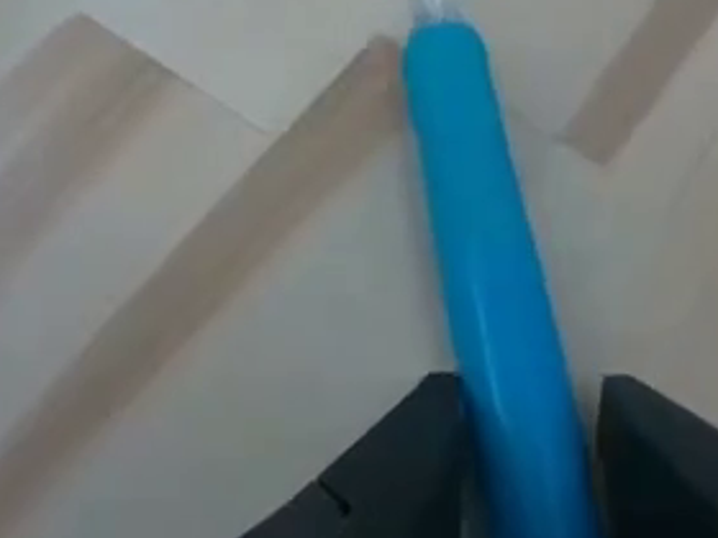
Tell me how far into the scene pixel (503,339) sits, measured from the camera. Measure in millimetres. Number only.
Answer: 92
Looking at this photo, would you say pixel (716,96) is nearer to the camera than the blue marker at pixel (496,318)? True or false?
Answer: False.
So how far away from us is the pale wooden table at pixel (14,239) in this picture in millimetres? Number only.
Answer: 116
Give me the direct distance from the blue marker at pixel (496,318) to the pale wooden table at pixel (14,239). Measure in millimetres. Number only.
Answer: 66
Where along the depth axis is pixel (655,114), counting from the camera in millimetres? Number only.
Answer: 116
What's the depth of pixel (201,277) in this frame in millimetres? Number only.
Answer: 112
